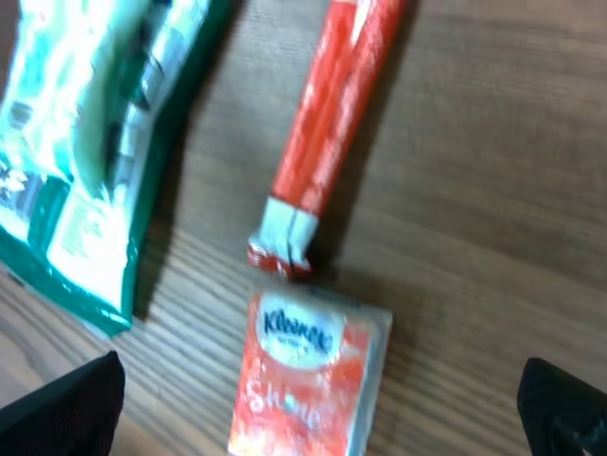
Query: Considering only up and down in the image, which one takes the gripper away from the green glove pack?
[1] down
[2] up
Result: 1
Query: For the green glove pack, the stationary target, which direction must the red packet at (363, 20) be moved horizontally in the image?
[1] right
[2] left
Result: 2
Query: Choose right or left: which side of the red packet at (363, 20) is the green packet at (62, 236) on in the image?
[1] left
[2] right
Result: 1
Query: In image coordinates, must the green glove pack move up or down to reach the green packet at (62, 236)?
[1] down
[2] up
Result: 1
Query: Would getting the green packet at (62, 236) to the red packet at (363, 20) involve moving it closer to the camera or farther from the camera?
[1] closer
[2] farther
Result: 1
Query: Regarding the picture, is the green packet at (62, 236) down or up from the red packet at (363, 20)?
[1] down
[2] up
Result: 1
